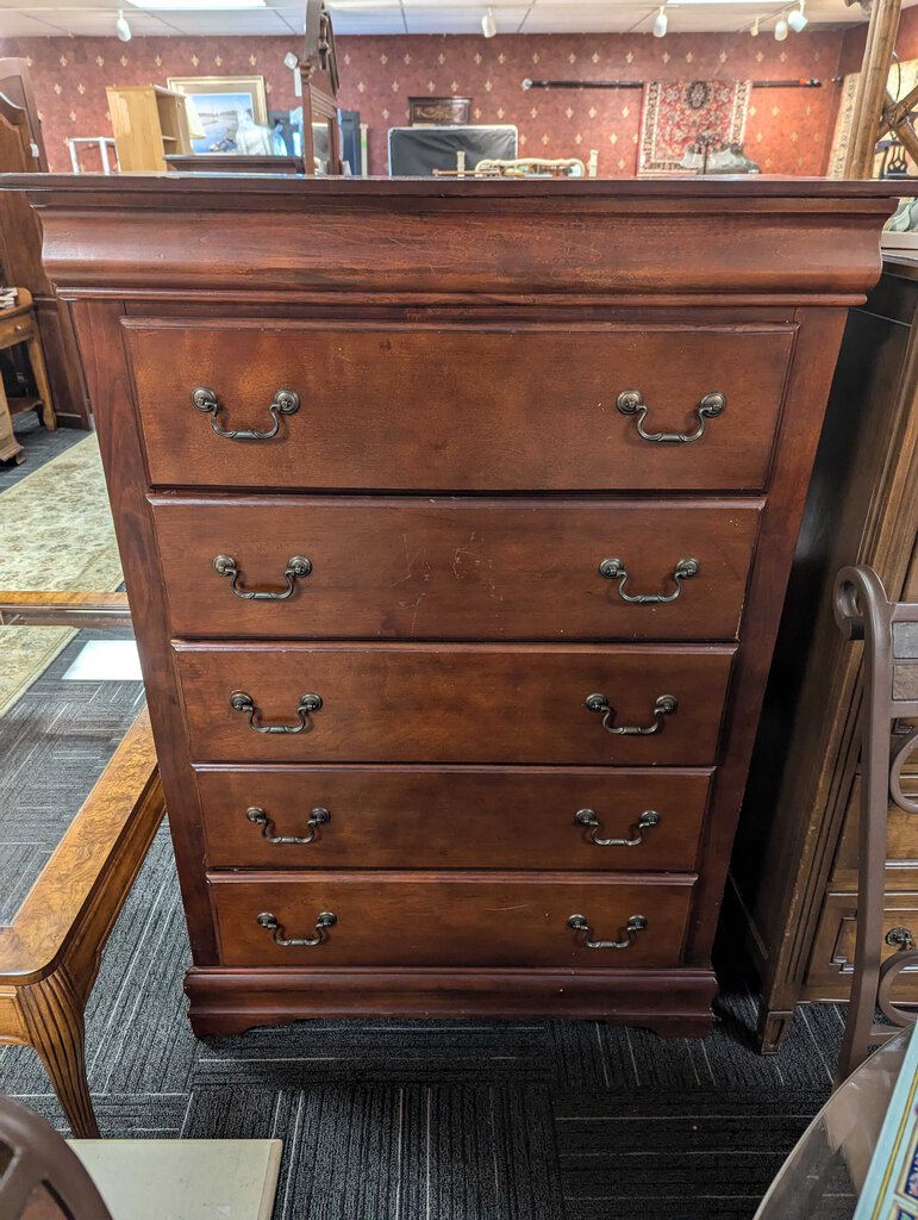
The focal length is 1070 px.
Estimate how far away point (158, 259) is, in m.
1.21
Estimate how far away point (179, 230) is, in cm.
120.9
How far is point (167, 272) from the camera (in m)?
1.22
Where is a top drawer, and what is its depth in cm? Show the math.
Location: (460, 406)
Edge pixels: (138, 402), (776, 406)
Size in the image = sqrt((776 - 138)^2 + (406 - 402)^2) = 638 px
Physical size ≈ 76.6 cm
Depth = focal length * physical size / size in the image = 1070 * 76.6 / 638 = 128.5 cm
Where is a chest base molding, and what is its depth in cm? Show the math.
Location: (449, 997)
Edge pixels: (186, 994), (712, 997)
Size in the image = sqrt((712 - 186)^2 + (997 - 994)^2) = 526 px
Physical size ≈ 82.5 cm
Depth = focal length * physical size / size in the image = 1070 * 82.5 / 526 = 167.8 cm
